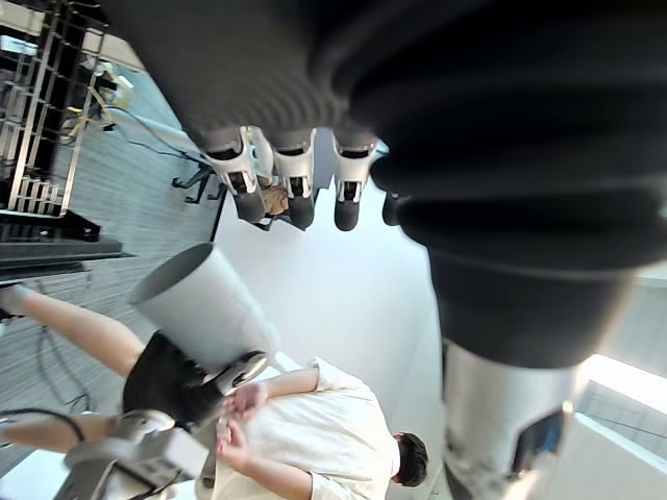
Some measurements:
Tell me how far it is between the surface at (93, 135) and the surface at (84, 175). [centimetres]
Best guess: 15.0 centimetres.

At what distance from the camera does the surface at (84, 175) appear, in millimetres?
I'd estimate 1181 millimetres.

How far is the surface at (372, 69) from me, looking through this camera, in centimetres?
The depth is 6.2 centimetres.

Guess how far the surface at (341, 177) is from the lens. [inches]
Approximately 7.4 inches.

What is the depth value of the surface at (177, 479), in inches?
The depth is 9.5 inches.

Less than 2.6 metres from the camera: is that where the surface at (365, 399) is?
Yes.

